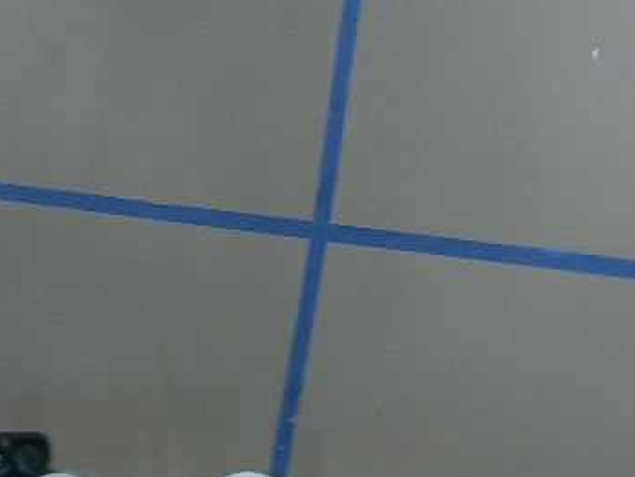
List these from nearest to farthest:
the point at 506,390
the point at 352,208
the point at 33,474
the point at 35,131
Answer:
the point at 33,474 < the point at 506,390 < the point at 352,208 < the point at 35,131

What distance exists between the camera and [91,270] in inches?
19.30

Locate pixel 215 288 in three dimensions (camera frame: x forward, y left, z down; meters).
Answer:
(0.473, 0.057, 0.028)

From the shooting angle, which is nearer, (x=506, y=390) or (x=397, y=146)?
(x=506, y=390)

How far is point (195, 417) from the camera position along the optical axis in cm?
46.4

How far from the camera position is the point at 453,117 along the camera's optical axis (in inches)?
18.15

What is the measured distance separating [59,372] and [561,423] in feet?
0.927

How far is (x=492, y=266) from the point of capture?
44.4 cm

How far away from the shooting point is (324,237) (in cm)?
46.5

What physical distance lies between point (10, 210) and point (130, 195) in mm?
77

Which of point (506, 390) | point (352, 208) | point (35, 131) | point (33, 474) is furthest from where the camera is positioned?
point (35, 131)

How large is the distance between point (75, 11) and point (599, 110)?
309 mm

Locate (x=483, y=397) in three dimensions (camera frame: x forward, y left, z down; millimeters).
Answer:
(434, -87, 84)

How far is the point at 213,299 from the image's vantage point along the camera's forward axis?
472 millimetres

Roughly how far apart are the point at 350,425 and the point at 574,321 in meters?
0.130

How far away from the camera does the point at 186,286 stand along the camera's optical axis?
0.477m

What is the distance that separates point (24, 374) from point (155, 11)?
226 mm

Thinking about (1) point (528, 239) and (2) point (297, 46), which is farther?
(2) point (297, 46)

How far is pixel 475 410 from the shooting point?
43.4cm

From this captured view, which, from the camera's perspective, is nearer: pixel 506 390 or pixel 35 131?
pixel 506 390

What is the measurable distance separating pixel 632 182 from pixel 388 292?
5.44 inches

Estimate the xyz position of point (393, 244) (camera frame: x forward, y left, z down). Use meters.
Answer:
(0.457, -0.042, 0.004)

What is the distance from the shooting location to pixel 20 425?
1.588ft
